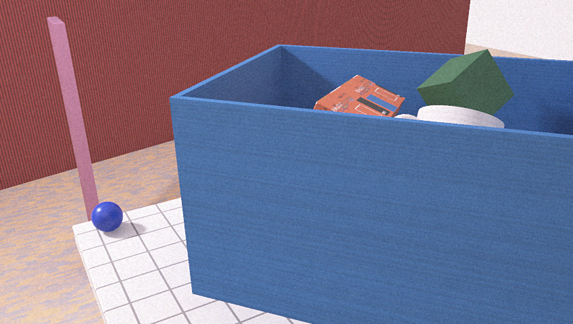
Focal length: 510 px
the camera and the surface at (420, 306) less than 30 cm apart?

no

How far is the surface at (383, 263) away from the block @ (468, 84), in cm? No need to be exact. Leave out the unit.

20

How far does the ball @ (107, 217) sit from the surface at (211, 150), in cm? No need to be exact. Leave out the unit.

26

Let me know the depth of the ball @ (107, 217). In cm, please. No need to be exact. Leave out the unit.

65

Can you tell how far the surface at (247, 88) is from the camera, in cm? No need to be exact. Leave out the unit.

60

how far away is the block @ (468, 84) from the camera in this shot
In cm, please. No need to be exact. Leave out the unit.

51

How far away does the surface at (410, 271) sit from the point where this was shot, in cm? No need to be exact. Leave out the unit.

44

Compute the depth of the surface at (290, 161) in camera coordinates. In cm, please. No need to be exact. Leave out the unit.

44

